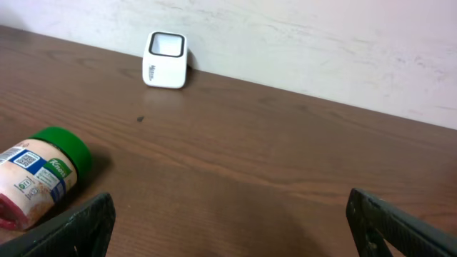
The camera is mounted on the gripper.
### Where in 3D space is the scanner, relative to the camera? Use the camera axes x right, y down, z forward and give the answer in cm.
(-12.3, -13.7, 46.7)

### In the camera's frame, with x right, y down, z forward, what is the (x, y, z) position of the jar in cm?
(-16.4, 4.8, 20.1)

